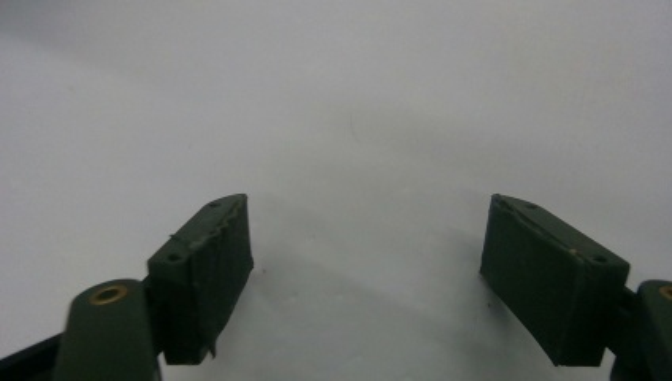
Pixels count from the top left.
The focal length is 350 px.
**Question:** For the point at (99, 45) and the point at (320, 159), which is farther from the camera?
**Answer:** The point at (99, 45)

**Question:** For the point at (149, 81) and the point at (479, 337), which is farther from the camera?
**Answer:** The point at (149, 81)

**Question:** For the point at (658, 259) and the point at (557, 138), which is farther from the camera?
**Answer:** The point at (557, 138)

**Question:** I'd like the distance from the camera to the point at (373, 119).
**Answer:** 13.4 centimetres

